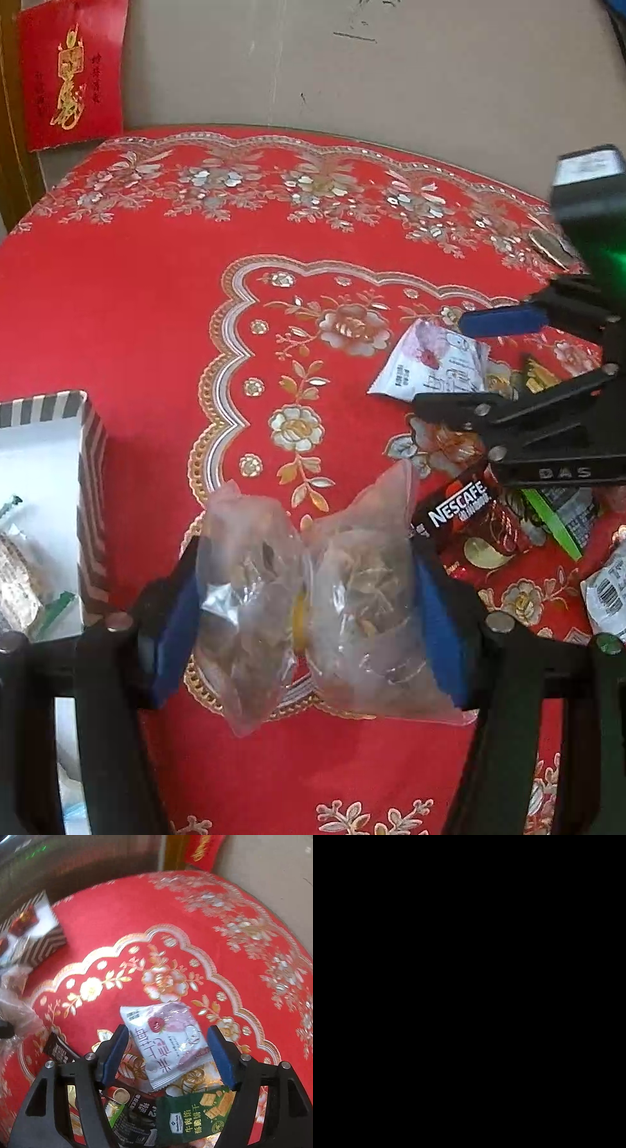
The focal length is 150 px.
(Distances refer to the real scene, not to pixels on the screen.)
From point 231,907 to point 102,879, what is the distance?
1.576 feet

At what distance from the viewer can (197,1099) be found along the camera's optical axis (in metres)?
0.10

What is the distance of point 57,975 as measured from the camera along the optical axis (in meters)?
0.16

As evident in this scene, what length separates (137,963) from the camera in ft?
0.56

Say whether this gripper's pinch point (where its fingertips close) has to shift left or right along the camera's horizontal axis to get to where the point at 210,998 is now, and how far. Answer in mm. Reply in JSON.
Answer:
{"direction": "right", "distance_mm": 48}

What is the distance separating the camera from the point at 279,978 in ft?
0.57

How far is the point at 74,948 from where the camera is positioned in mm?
182

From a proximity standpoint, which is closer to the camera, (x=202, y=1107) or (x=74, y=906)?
(x=202, y=1107)

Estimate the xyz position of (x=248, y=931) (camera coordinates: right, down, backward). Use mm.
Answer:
(164, -110, -215)

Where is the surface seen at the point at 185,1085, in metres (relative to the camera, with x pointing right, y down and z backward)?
(0.026, 0.089, -0.117)

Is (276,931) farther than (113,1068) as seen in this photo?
Yes

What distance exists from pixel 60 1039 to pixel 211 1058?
152 millimetres

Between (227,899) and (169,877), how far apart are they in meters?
0.15

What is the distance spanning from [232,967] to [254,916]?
186 mm

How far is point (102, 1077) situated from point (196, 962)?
15.8 centimetres

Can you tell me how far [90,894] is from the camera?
9.93 inches

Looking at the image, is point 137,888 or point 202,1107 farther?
point 137,888

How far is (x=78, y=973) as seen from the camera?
0.17m

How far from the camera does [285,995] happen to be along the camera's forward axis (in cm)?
16.2

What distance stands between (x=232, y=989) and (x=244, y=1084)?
0.13 m

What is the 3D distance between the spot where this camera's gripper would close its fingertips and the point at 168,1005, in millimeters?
25

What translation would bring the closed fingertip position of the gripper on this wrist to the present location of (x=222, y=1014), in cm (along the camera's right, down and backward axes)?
(6.1, -1.2, -2.0)

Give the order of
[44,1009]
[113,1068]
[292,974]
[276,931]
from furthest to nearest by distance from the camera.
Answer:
[276,931] > [292,974] > [44,1009] > [113,1068]

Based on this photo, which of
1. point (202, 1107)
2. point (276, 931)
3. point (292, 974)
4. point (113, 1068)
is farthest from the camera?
point (276, 931)

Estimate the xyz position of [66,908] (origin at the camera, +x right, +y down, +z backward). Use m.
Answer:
(-0.192, -0.172, -0.231)

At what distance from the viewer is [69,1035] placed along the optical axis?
0.13m

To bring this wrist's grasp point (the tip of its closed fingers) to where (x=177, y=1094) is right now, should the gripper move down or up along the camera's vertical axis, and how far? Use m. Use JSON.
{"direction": "down", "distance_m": 0.059}
